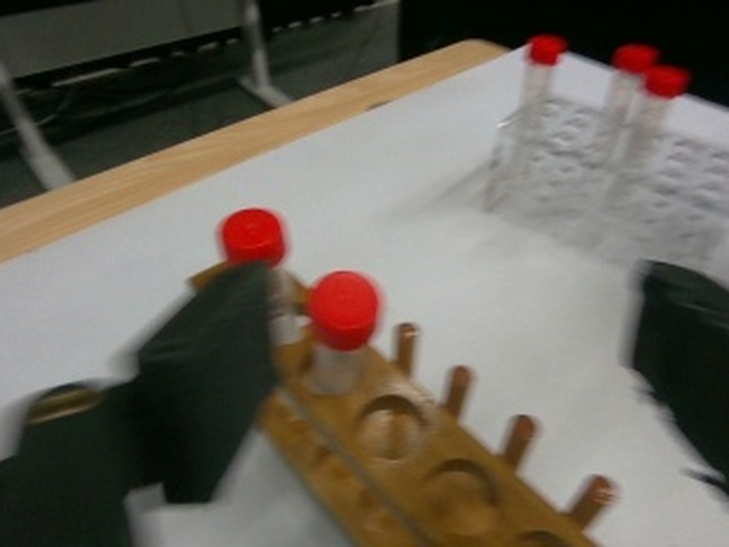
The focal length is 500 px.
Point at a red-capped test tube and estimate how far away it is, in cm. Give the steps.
Position in the image: (345, 299)
Edges: (313, 332), (372, 332)
Span in pixels = 372 - 313 = 59 px
Physical span ≈ 1.6 cm
Depth = focal length × physical span / span in pixels = 500 × 1.6 / 59 = 13.6 cm
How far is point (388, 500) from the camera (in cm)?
14.6
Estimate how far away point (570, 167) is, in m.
0.326
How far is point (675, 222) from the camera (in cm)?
30.6
